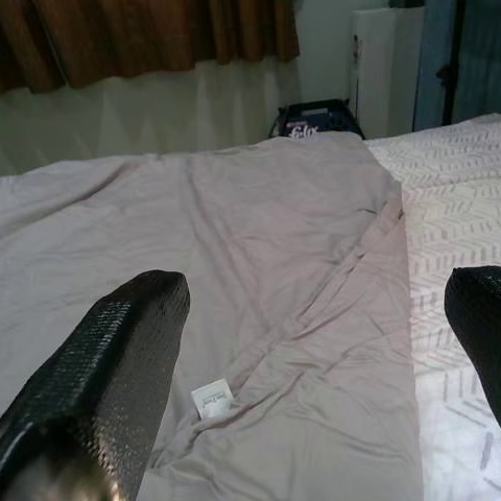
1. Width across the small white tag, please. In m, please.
~0.04 m
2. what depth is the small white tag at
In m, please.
~0.40 m
